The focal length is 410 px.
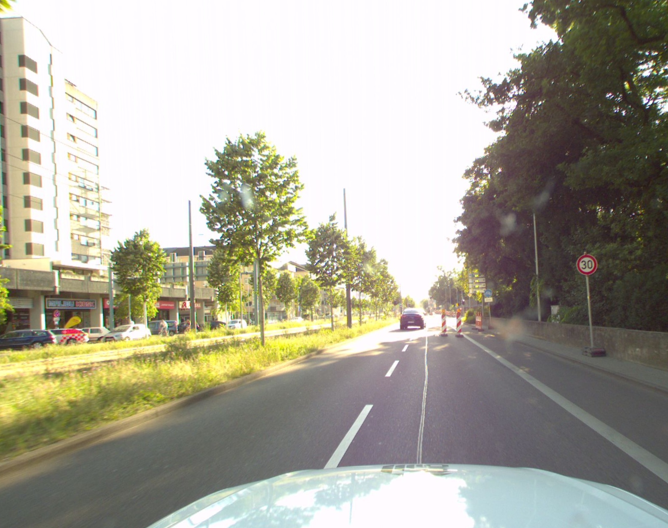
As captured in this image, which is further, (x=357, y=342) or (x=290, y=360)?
(x=357, y=342)

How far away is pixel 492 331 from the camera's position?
2592 centimetres

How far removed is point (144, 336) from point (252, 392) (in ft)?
67.3

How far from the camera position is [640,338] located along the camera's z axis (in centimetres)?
849

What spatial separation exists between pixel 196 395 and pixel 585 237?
12.8 metres

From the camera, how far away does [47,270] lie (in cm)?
5450

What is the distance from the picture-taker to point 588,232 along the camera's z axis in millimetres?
13266

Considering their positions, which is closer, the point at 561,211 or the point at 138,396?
the point at 138,396

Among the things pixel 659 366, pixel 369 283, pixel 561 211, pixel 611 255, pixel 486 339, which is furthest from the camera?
pixel 369 283

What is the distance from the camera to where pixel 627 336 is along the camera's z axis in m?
9.09

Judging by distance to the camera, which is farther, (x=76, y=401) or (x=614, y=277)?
(x=614, y=277)

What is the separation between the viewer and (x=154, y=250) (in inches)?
1042

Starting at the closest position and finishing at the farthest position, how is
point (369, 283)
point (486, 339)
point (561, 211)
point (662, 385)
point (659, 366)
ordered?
point (662, 385), point (659, 366), point (561, 211), point (486, 339), point (369, 283)

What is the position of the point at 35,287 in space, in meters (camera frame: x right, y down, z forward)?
(-26.73, 2.44, 43.73)

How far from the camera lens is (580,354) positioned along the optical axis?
11.2 meters

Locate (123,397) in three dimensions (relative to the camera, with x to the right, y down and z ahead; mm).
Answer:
(-3279, 2146, 7176)

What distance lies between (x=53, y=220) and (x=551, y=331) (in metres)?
62.6

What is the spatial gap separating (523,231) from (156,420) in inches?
844

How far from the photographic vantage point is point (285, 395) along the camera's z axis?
780cm

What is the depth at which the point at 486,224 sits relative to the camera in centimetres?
2447

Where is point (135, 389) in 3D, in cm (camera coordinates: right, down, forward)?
(-326, 212, 751)

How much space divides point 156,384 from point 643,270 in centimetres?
1313

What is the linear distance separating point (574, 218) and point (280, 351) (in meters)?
13.1
